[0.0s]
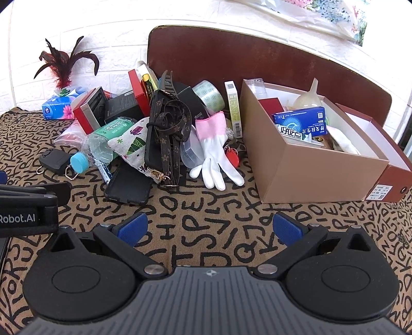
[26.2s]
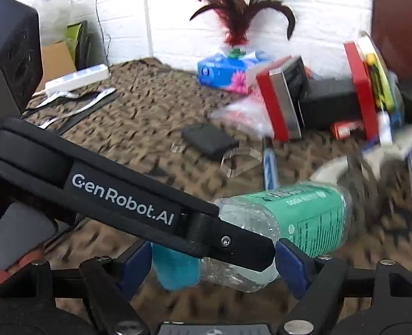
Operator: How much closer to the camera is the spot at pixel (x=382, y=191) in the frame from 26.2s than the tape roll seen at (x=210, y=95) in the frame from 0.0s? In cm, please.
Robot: 18.0 cm.
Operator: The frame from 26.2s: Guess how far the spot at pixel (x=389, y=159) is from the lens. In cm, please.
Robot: 27.3 cm.
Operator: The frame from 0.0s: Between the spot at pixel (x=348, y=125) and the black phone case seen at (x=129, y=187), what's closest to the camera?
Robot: The black phone case seen at (x=129, y=187).
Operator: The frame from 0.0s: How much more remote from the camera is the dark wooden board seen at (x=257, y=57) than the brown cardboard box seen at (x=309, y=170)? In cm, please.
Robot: 17.8 cm.
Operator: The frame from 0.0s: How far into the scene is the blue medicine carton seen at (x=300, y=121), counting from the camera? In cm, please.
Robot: 33.4 cm.
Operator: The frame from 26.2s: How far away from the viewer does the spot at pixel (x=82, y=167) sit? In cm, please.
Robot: 8.0 cm.
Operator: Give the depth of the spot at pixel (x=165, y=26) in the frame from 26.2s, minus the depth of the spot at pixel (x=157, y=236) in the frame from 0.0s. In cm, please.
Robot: 53.1 cm.
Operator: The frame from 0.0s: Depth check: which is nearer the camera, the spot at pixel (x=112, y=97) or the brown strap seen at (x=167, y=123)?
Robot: The brown strap seen at (x=167, y=123).
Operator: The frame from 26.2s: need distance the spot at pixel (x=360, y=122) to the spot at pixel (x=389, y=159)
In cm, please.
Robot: 10.1 cm.
